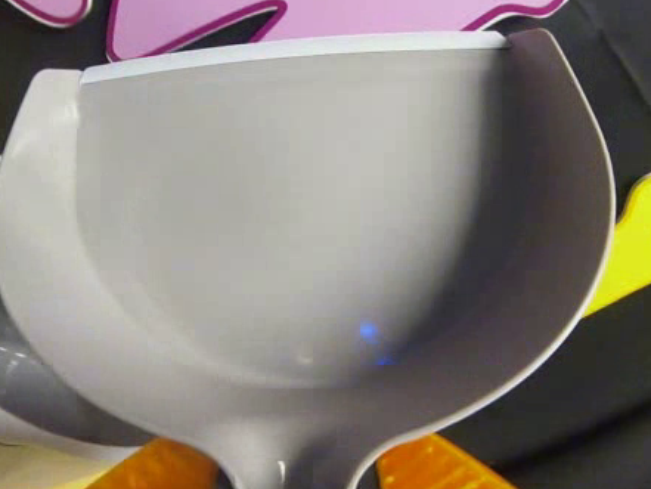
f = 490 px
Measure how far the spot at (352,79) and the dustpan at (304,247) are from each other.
7 cm
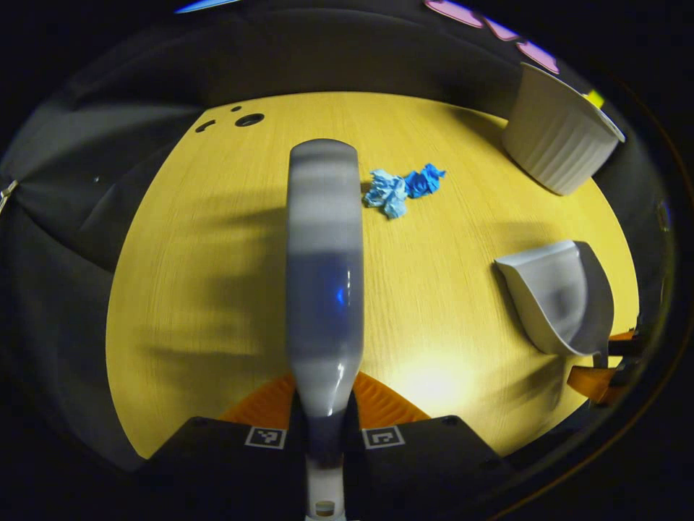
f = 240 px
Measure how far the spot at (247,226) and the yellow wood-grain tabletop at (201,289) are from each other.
8 cm
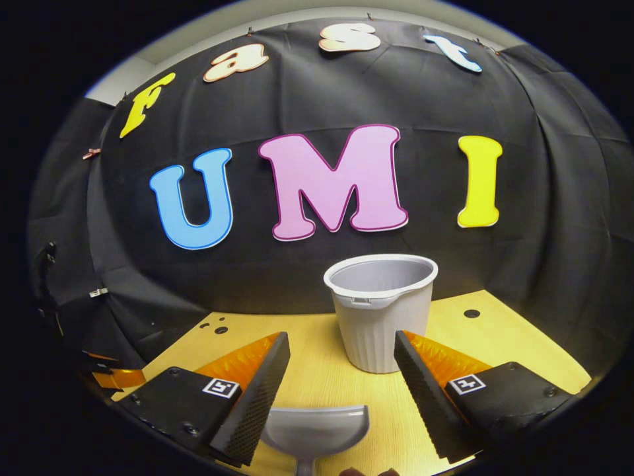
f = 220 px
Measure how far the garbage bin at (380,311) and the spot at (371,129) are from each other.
43 cm
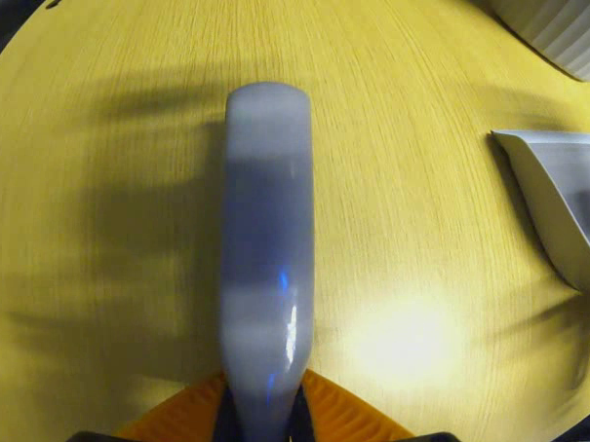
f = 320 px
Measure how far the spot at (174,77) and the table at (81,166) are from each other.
9 cm
